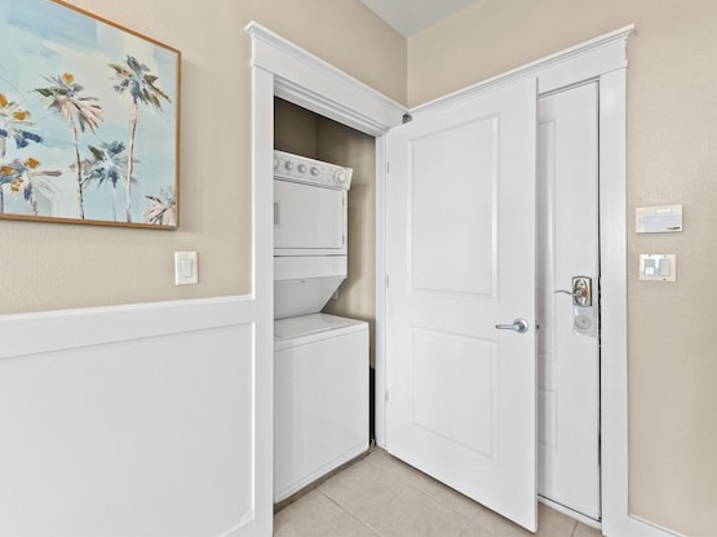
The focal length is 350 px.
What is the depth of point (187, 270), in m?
1.312
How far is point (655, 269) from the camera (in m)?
1.428
